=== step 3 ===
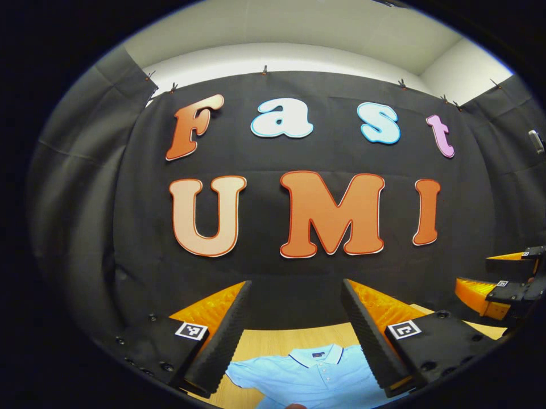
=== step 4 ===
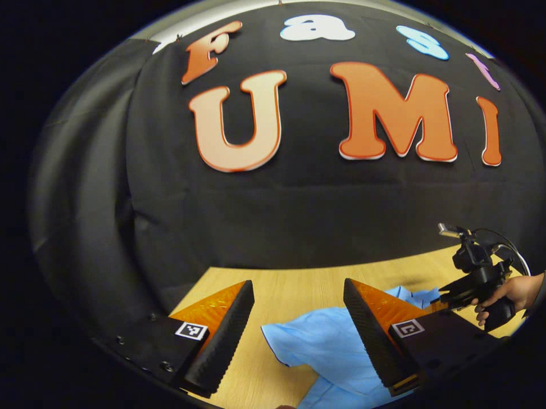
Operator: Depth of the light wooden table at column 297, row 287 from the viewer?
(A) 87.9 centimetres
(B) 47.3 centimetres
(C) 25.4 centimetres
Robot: B
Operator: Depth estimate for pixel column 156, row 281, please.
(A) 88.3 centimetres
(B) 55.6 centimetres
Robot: B
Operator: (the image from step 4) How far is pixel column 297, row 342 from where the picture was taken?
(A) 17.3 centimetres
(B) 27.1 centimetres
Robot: B
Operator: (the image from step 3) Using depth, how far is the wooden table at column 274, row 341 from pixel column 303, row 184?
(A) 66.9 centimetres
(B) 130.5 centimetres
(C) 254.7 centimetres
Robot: A
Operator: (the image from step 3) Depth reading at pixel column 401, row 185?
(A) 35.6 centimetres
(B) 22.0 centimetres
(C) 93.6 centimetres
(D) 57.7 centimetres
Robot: D
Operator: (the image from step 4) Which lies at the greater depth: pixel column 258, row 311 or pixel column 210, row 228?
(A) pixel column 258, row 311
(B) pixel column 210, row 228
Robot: B
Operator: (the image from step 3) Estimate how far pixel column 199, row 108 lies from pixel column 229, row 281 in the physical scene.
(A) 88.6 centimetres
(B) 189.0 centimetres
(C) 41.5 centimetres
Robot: A
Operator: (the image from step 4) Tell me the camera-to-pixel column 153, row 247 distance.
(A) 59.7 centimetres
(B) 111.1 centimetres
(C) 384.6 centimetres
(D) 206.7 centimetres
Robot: A
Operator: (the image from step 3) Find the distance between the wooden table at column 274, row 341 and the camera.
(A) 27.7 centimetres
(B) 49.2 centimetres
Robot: B
